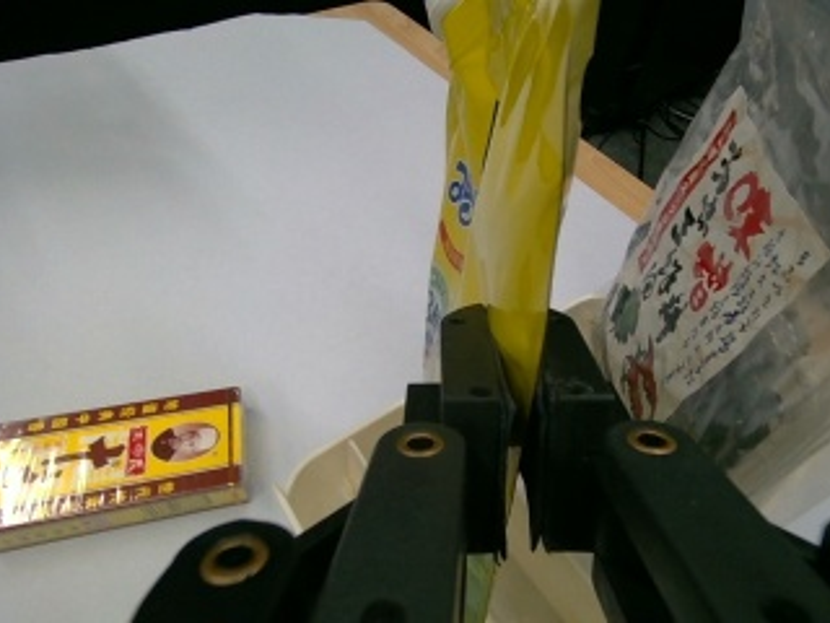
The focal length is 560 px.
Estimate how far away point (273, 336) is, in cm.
36.6
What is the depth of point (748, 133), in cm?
19.5
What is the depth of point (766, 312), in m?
0.17
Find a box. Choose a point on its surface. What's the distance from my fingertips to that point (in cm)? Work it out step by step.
Where the fingertips would meet: pixel (500, 355), depth: about 11.2 cm
Box: pixel (92, 471), depth: about 27.6 cm
Forward = object depth - fingertip depth = 27.6 - 11.2 = 16.4 cm
Right of the fingertips: about -18.8 cm
Down from the fingertips: about 6.9 cm
Total distance = sqrt(forward^2 + right^2 + down^2) = sqrt(16.4^2 + (-18.8)^2 + 6.9^2) = 25.9 cm
